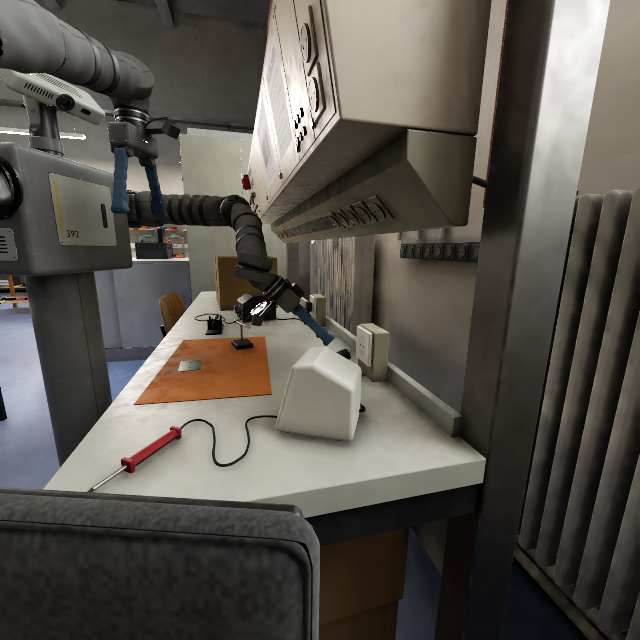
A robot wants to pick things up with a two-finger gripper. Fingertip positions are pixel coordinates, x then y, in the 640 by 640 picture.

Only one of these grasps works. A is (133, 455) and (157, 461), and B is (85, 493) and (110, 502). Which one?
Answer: A

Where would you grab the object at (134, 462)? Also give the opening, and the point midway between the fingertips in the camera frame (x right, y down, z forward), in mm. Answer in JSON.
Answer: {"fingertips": [[145, 444], [178, 449]], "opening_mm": 59, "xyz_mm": [-253, 203, 512]}

